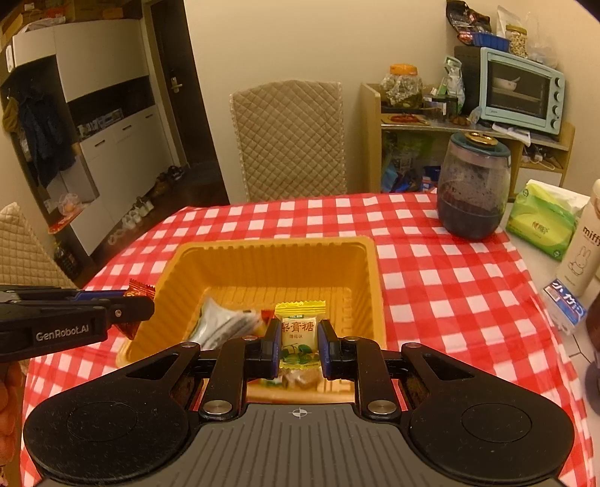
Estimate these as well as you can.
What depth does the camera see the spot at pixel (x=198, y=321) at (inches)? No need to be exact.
13 in
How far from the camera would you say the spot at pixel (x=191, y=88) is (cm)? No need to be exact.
245 cm
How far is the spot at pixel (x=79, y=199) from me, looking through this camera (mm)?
1728 mm
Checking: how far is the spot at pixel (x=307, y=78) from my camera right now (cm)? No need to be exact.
104 cm
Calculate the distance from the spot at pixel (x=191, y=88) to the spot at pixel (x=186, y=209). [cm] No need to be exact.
266 cm
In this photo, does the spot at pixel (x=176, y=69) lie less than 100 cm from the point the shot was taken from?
no
